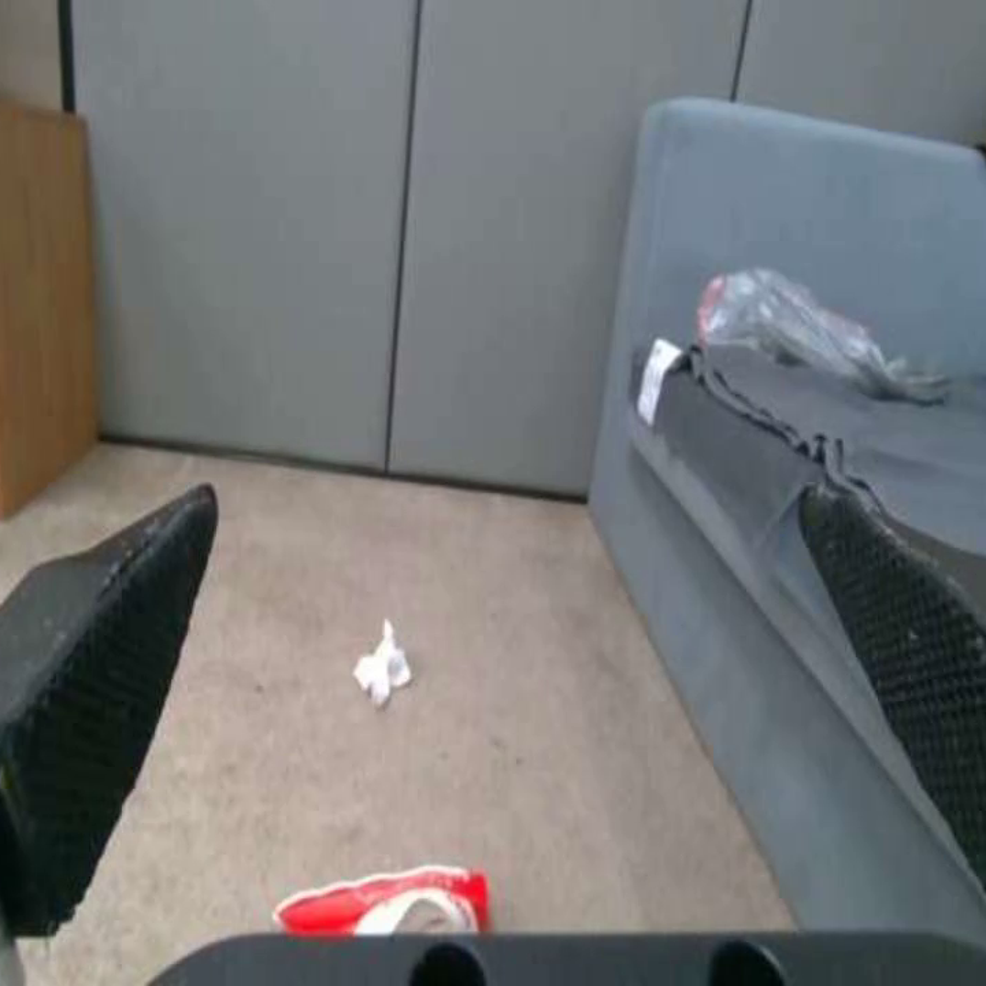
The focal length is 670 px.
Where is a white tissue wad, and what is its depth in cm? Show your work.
Position in the image: (382, 666)
Edge pixels: (359, 684), (400, 648)
Apparent size = √((400 - 359)² + (684 - 648)²) = 55 px
True size ≈ 6.3 cm
Distance from the camera = focal length × true size / apparent size = 670 × 6.3 / 55 = 76.7 cm
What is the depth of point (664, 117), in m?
1.121
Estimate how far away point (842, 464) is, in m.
0.573
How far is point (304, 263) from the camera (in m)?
1.268
